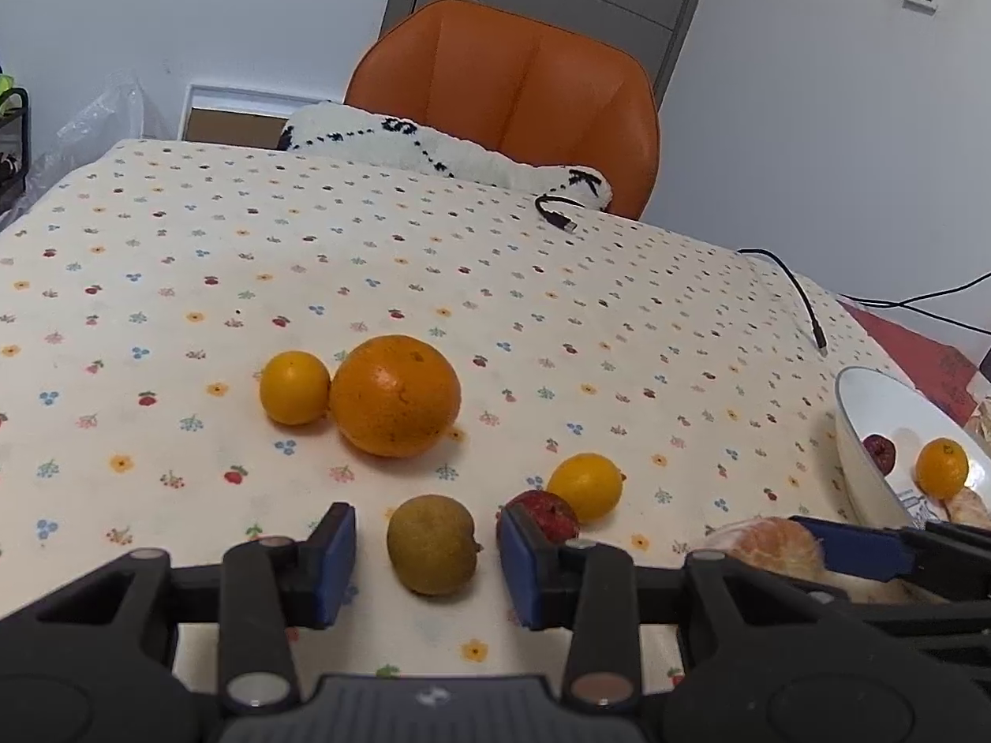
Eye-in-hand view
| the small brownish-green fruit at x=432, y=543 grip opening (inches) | 1.0 |
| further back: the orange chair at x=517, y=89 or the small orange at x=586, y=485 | orange chair |
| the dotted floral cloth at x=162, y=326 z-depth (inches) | 8.9 |
